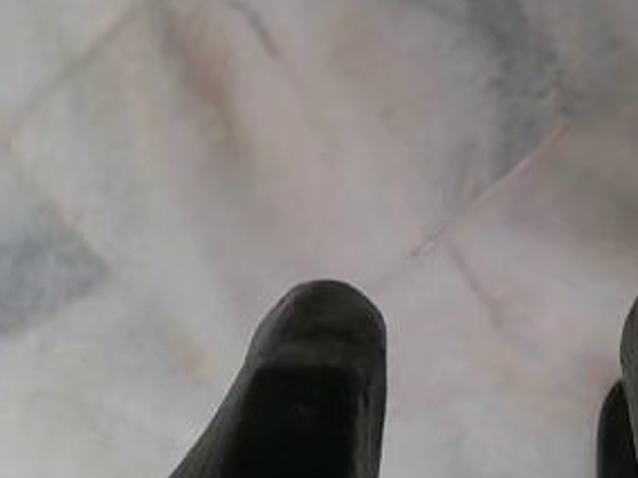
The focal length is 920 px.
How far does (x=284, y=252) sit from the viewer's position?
0.67m

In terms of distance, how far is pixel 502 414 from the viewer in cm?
63.0

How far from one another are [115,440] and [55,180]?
0.649 feet

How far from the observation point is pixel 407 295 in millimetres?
650

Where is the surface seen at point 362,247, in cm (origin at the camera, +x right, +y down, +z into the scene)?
(3.3, 0.7, 65.9)

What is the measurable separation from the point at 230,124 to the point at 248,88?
2.9 centimetres

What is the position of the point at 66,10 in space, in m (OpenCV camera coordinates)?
(-0.185, -0.171, 0.717)

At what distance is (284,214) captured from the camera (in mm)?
673

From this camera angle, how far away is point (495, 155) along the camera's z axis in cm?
64.2

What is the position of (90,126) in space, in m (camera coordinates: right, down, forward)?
(-0.166, -0.083, 0.708)

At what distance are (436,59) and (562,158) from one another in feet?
0.38

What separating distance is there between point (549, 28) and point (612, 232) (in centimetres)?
15.2

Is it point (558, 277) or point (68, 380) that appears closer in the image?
point (558, 277)

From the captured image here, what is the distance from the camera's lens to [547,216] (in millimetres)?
632

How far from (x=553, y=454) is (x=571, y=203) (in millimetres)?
177

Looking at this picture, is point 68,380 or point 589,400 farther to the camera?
point 68,380

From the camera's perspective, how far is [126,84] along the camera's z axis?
704 millimetres

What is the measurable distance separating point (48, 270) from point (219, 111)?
17.4 cm

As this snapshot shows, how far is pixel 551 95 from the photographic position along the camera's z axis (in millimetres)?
636

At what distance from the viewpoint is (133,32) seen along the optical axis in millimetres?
704
